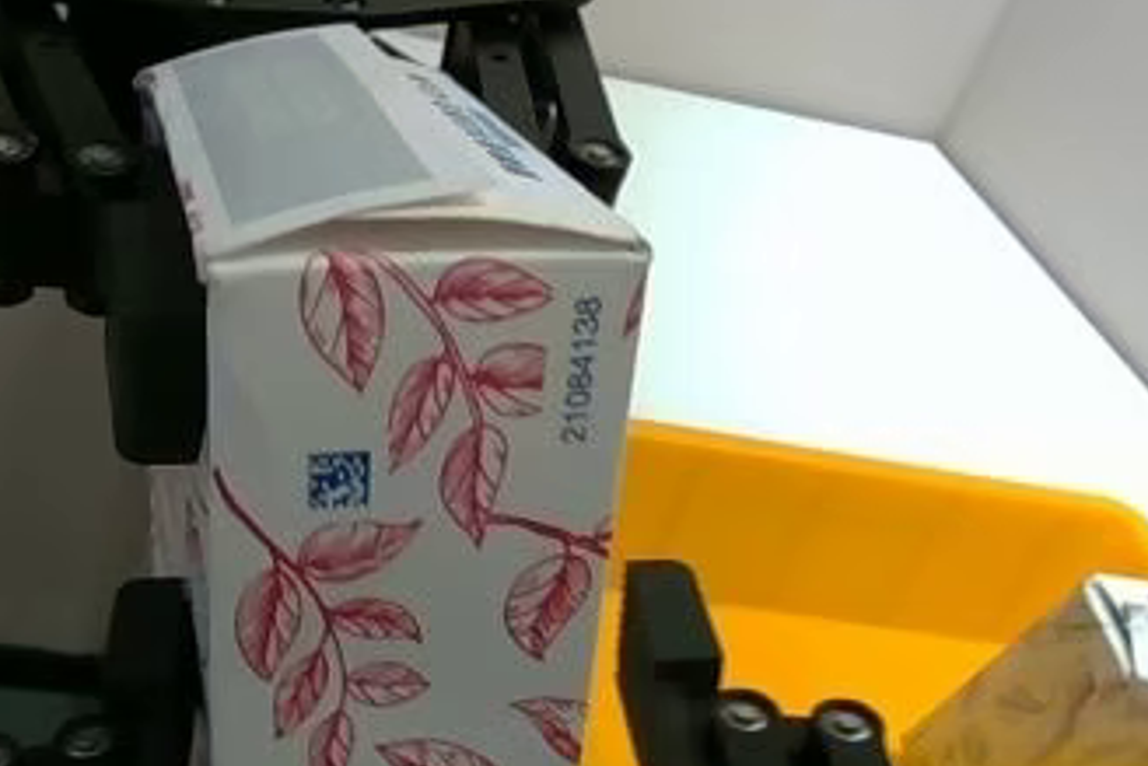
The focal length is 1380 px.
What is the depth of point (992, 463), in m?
0.61
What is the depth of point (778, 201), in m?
0.78
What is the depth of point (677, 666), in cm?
15.8
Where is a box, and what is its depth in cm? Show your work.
Location: (411, 582)
Edges: (197, 486), (620, 457)
Span in pixels = √((620 − 197)² + (486 − 457)²) = 424 px
True span ≈ 3.8 cm
Depth = focal length × true span ÷ span in pixels = 1380 × 3.8 ÷ 424 = 12.4 cm
